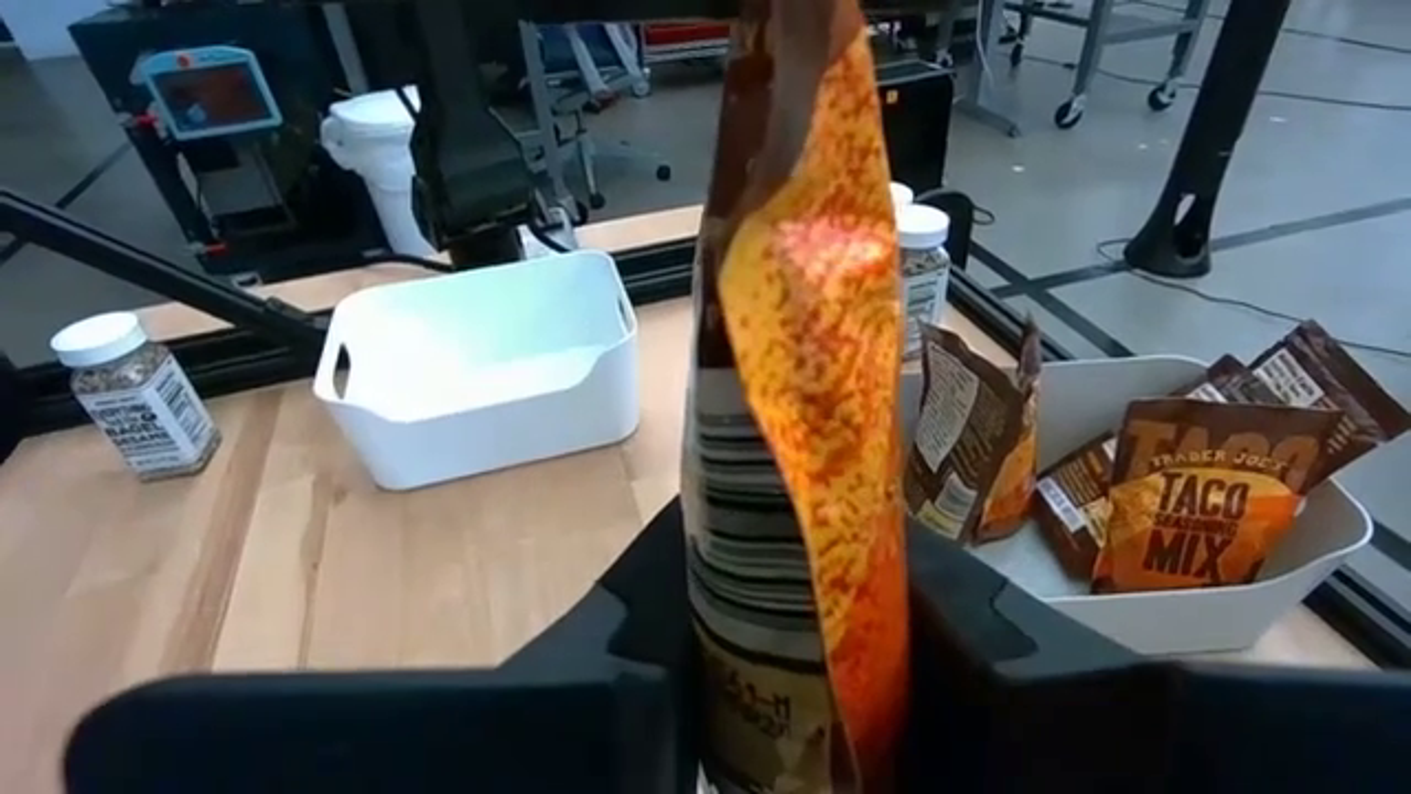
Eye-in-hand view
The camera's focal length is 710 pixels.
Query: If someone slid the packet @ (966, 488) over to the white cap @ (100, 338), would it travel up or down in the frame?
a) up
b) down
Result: a
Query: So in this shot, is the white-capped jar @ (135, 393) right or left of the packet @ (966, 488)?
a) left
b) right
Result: a
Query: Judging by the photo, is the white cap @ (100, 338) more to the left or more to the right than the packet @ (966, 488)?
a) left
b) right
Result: a
